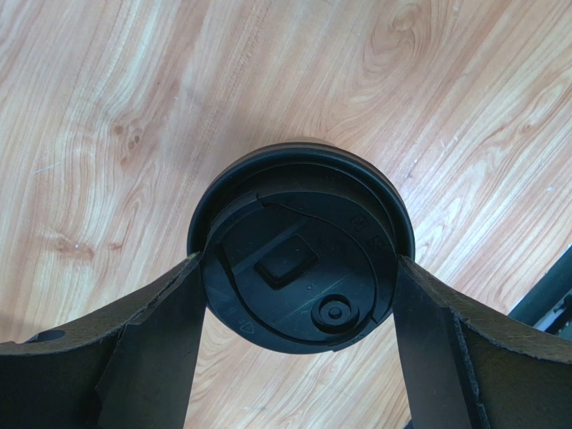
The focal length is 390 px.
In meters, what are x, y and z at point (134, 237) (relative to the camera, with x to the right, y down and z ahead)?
(-0.099, 0.015, 0.258)

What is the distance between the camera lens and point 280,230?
135mm

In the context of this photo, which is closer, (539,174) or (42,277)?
(539,174)

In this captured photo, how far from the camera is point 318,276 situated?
14.0 cm

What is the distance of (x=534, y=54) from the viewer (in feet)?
0.653

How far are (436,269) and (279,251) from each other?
0.154 meters

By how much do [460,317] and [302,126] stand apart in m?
0.158

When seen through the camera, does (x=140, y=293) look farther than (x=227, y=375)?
No

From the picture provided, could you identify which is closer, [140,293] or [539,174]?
[140,293]

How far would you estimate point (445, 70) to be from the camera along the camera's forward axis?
20.6cm

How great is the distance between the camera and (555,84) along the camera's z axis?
8.02 inches

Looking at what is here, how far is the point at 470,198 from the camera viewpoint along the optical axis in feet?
0.758

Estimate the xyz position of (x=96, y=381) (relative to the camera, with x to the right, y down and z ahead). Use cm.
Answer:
(-3.3, 2.9, 6.9)

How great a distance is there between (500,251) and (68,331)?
0.805 ft

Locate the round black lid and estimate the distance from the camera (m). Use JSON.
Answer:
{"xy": [302, 258], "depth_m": 0.138}

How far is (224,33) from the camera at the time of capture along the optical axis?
0.207m

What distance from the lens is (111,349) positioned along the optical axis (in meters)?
0.074

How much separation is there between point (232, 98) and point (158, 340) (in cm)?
15.7
